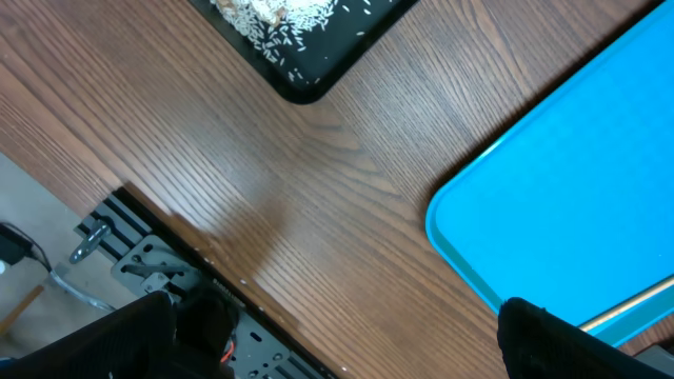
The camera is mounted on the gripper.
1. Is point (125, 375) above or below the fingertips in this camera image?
below
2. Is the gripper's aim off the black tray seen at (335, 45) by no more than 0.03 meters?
no
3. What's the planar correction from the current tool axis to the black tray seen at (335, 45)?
0.003 meters left, 0.055 meters up
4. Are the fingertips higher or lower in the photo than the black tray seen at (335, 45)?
lower
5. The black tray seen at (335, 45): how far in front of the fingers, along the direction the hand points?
0.256 meters
